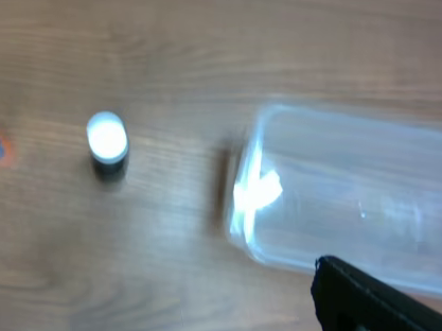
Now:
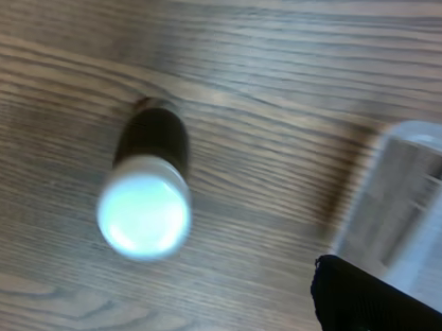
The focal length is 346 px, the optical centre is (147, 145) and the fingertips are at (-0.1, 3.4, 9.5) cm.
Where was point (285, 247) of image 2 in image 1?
[198, 228]
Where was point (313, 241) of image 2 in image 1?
[212, 222]
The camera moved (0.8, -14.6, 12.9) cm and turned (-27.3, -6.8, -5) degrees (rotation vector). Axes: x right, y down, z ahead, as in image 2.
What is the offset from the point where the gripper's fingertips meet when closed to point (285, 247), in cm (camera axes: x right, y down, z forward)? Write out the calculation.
Same point in image 1: (198, 228)
Lens distortion: small
Without the rotation = (198, 228) rotated by (27.3, 6.8, 5) degrees = (241, 66)
Parallax in y = 66 - 247 = -181 px
Pixels from centre = 66 - 145 = -79 px
Depth = (focal length × move down - pixels from centre × move ahead) / parallax = (346 × (-14.6) - (-79) × 12.9) / (-181) = (-5051.6 - (-1019.1)) / (-181) = -4032.5 / (-181) = 22.3 cm
Right of the camera ≈ 9.0 cm
Down from the camera ≈ 6.7 cm
Offset = (right, down, depth) - fingertips = (9.0, 6.7, 22.3) - (-0.1, 3.4, 9.5) = (9.1, 3.3, 12.8) cm
Between the fingers? no
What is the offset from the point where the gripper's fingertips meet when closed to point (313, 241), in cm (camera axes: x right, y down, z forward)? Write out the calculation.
Same point in image 1: (212, 222)
Lens distortion: small
Without the rotation = (212, 222) rotated by (27.3, 6.8, 5) degrees = (257, 61)
Parallax in y = 61 - 241 = -180 px
Pixels from centre = 61 - 145 = -84 px
Depth = (focal length × move down - pixels from centre × move ahead) / parallax = (346 × (-14.6) - (-84) × 12.9) / (-180) = (-5051.6 - (-1083.6)) / (-180) = -3968 / (-180) = 22.0 cm
Right of the camera = (x - centre x) × depth / focal length = (313 - 147) × 22.0 / 346 = 10.6 cm
Down from the camera = (y - centre y) × depth / focal length = (241 - 145) × 22.0 / 346 = 6.1 cm
Offset = (right, down, depth) - fingertips = (10.6, 6.1, 22.0) - (-0.1, 3.4, 9.5) = (10.7, 2.7, 12.5) cm
Between the fingers? no
